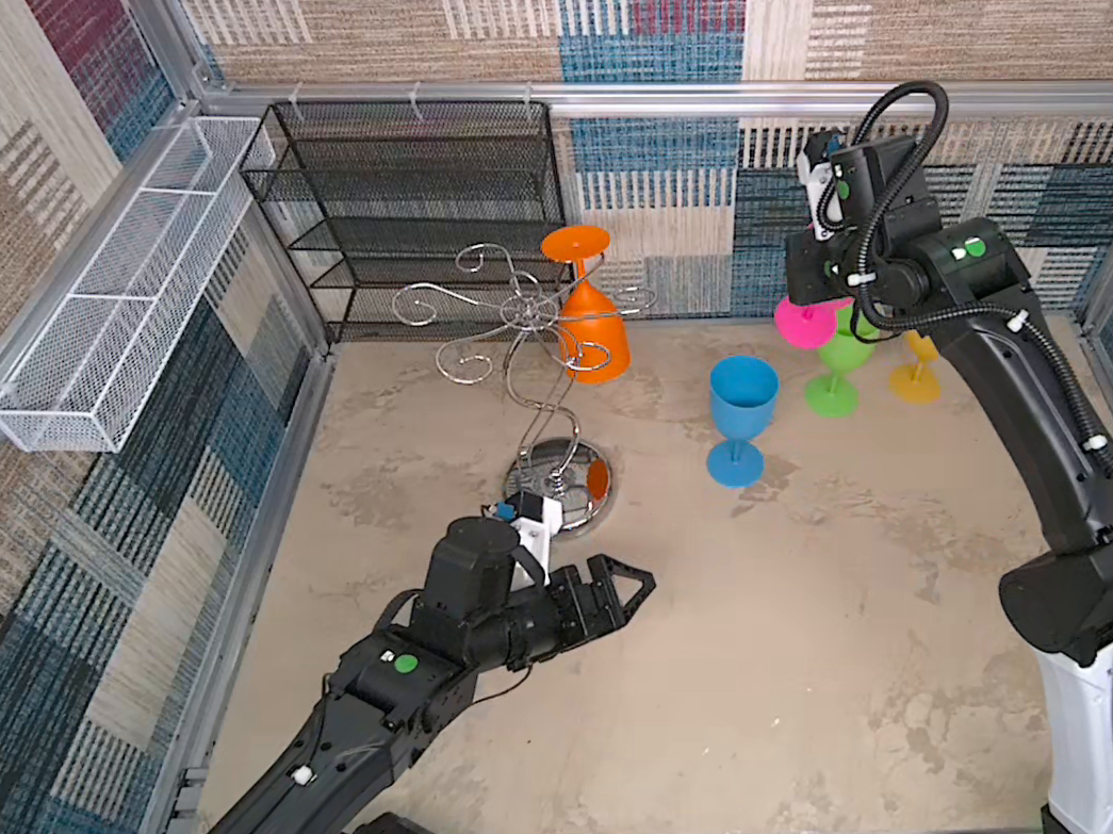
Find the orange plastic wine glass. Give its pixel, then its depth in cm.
(594, 341), 93.6 cm
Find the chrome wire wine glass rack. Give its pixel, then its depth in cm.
(533, 320), 79.7 cm
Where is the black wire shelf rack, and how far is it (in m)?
(396, 219), 1.122 m
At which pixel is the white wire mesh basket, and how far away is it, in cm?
(91, 376), 71.8 cm
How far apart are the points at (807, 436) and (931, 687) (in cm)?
36.1
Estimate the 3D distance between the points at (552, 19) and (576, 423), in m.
0.460
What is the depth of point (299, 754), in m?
0.505
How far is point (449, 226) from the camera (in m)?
1.134
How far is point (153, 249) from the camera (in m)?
0.832
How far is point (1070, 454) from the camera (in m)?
0.534
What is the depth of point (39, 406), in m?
0.680
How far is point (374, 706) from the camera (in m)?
0.539
